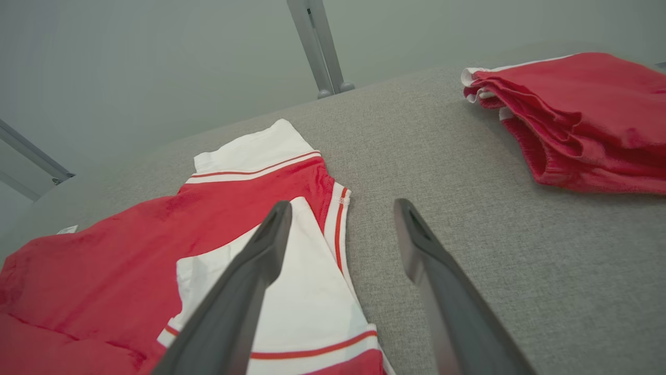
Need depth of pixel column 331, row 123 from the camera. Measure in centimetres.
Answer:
It's about 32.0 cm away.
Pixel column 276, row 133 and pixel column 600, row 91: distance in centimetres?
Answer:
~31.4 cm
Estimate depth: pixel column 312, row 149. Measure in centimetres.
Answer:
I'd estimate 28.4 cm.
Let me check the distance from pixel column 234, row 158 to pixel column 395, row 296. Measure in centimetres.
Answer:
Estimated: 23.7 cm.
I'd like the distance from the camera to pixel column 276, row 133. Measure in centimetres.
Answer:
Around 32.7 cm.
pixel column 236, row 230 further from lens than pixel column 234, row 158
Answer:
No.
